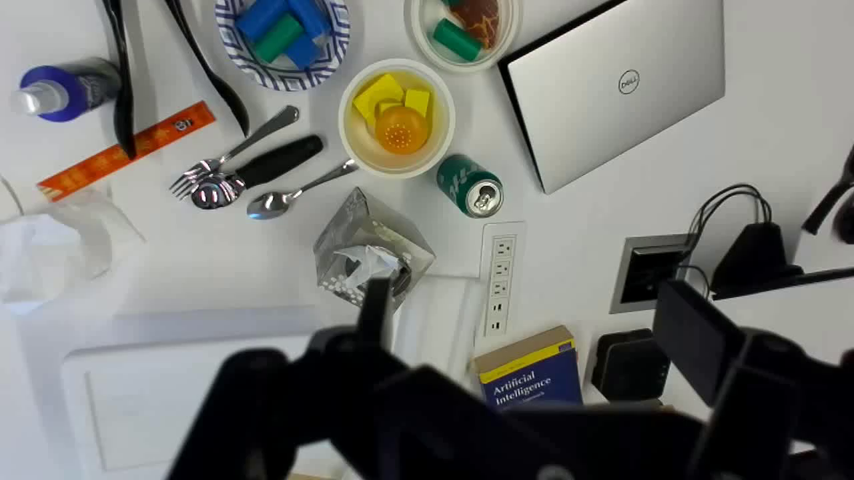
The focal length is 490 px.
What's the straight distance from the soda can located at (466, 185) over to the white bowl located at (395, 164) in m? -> The distance separating the soda can located at (466, 185) and the white bowl located at (395, 164) is roughly 0.107 meters.
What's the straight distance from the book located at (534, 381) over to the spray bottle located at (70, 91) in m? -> The distance separating the book located at (534, 381) and the spray bottle located at (70, 91) is roughly 0.797 meters.
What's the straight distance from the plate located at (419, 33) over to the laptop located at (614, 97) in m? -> The distance separating the plate located at (419, 33) and the laptop located at (614, 97) is roughly 0.306 meters.
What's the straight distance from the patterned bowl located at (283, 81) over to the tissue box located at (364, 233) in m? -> The distance separating the patterned bowl located at (283, 81) and the tissue box located at (364, 233) is roughly 0.217 meters.
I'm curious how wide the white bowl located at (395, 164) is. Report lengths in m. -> The estimated width of the white bowl located at (395, 164) is 0.153 meters.
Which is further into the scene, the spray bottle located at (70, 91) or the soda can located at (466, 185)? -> Between the spray bottle located at (70, 91) and the soda can located at (466, 185), the one lying at greater depth is the soda can.
